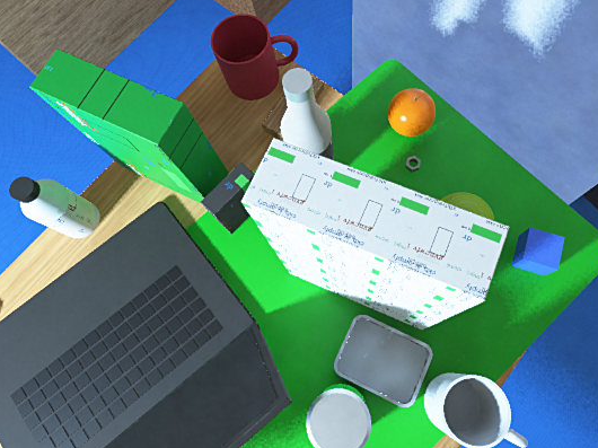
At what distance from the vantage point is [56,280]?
2.189 ft

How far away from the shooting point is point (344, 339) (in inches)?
23.51

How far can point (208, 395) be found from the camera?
0.526 meters

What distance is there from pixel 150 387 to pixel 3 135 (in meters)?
1.606

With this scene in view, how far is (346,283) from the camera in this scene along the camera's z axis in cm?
51.4

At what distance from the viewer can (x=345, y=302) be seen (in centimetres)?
62.7

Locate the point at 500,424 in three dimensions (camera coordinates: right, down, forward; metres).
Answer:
(0.210, 0.209, 0.483)

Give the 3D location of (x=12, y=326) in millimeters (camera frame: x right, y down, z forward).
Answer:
(-385, 138, 655)

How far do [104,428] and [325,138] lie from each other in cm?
45.4

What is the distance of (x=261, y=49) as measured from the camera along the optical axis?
2.401 feet

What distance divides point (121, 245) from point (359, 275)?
1.266ft

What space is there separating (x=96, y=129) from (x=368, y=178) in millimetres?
357

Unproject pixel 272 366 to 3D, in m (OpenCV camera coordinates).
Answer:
(-0.027, 0.146, 0.485)

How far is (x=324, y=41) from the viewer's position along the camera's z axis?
5.866 feet

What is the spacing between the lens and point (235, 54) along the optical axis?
737mm

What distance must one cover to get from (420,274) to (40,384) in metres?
0.545

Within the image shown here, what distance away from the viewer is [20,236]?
1.687 m

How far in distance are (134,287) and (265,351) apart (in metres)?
0.233
